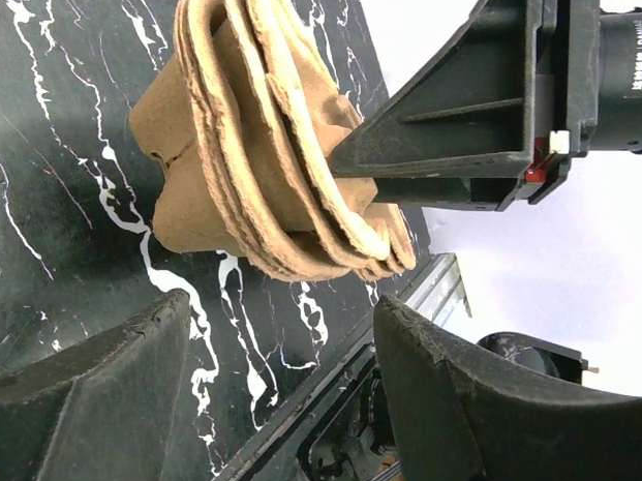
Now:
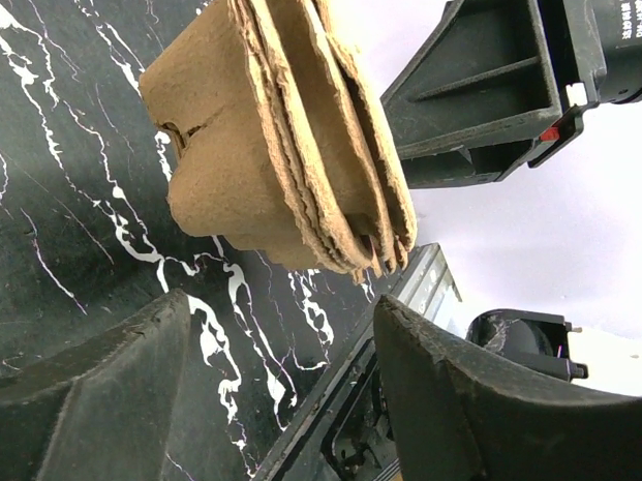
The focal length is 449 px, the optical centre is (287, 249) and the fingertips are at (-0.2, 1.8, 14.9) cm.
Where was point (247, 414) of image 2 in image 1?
[220, 408]
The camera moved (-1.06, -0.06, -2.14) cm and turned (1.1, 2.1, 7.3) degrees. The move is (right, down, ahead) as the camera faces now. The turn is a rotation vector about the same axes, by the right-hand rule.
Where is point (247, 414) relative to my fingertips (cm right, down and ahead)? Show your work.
In image 1: (220, 408)
Lens distortion: small
Without the rotation = (220, 408) rotated by (-1.1, -2.1, -7.3) degrees = (224, 427)
Disparity in x = 224 - 247 = -23 px
Pixels from centre = 224 - 287 = -63 px
Depth = (focal length * move right - pixels from centre * move ahead) / disparity = (449 * (-1.06) - (-63) * (-2.14)) / (-23) = (-475.94 - 134.82) / (-23) = -610.76 / (-23) = 26.6 cm
Right of the camera = (x - centre x) * depth / focal length = (247 - 287) * 26.6 / 449 = -2.4 cm
Down from the camera = (y - centre y) * depth / focal length = (414 - 249) * 26.6 / 449 = 9.8 cm
From the fingertips = (right, down, depth) - fingertips = (-2.4, 9.8, 26.6) - (-0.2, 1.8, 14.9) = (-2.2, 8.0, 11.7) cm
If I closed now, would that point be between the fingertips? no
